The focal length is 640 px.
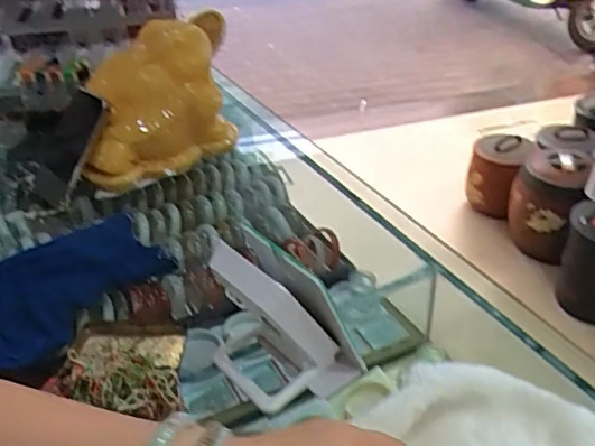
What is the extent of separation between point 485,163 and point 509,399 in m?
1.77

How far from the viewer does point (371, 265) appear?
896 mm

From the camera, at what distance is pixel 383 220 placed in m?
0.87

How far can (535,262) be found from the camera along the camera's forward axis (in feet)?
6.76

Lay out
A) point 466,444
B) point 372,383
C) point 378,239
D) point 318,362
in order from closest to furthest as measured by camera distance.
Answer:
point 466,444 < point 318,362 < point 372,383 < point 378,239

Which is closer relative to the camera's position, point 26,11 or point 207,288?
point 207,288

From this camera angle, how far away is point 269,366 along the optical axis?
784mm

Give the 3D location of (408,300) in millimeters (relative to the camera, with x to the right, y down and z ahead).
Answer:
(141, 99, 816)

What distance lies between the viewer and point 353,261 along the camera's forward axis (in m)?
0.94

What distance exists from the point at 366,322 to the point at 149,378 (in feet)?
1.20

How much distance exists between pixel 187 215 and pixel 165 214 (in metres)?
0.04

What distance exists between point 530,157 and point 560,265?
43.3 centimetres

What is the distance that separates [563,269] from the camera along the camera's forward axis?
2.03 meters

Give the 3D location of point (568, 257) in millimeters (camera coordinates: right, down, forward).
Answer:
(840, 106, 1988)

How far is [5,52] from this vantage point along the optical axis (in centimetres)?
133.0

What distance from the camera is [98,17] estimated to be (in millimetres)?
1299

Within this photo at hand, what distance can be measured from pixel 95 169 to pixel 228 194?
225mm

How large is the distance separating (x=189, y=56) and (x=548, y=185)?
5.158ft

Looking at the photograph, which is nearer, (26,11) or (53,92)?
(53,92)

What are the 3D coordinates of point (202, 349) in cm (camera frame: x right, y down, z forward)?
(-12.1, 16.0, 81.1)

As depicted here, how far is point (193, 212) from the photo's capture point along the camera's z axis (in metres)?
0.99

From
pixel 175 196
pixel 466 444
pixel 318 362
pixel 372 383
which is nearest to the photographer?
pixel 466 444

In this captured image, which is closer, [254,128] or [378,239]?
[378,239]
